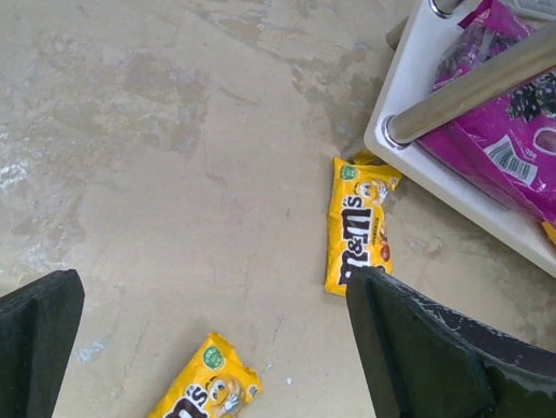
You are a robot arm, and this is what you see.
(1) Because of the glossy purple grape-candy pouch, which side of the frame is the safe lane, right or left?
Solution: left
(2) From the viewpoint of someone looking back toward the camera, is the yellow packet at pixel 365,184 left of the glossy purple grape-candy pouch?
Solution: no
(3) Suppose the image were accidentally flipped horizontally. Would the yellow packet at pixel 365,184 then show up to the left or right of the green round badge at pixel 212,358?
Solution: left
